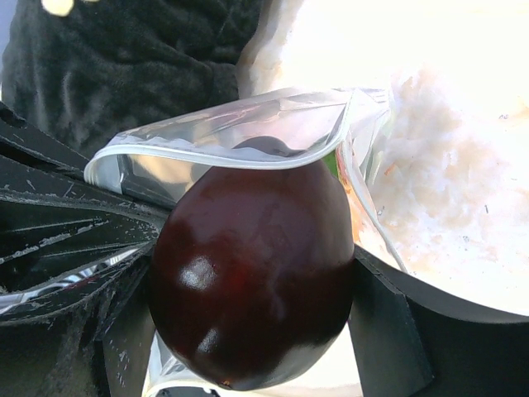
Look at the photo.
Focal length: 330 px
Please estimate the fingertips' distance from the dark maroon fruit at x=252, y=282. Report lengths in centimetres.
5.7 cm from the fingertips.
